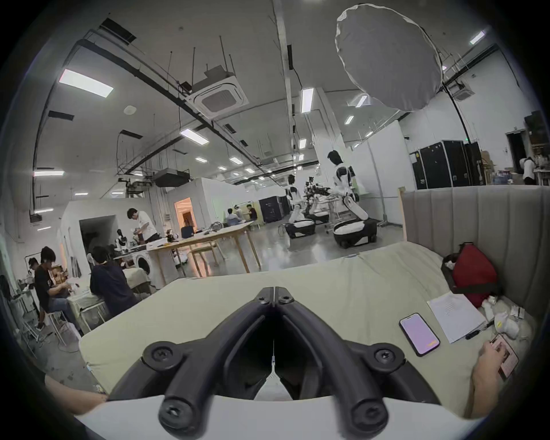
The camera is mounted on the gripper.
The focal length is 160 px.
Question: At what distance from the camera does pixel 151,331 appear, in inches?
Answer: about 20.7 in

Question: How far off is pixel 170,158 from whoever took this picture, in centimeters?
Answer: about 684.6 cm

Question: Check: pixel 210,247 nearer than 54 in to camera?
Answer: no

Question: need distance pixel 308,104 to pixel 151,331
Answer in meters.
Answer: about 5.065 m

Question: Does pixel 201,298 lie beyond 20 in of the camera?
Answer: yes

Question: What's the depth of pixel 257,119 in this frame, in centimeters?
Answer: about 645.8 cm

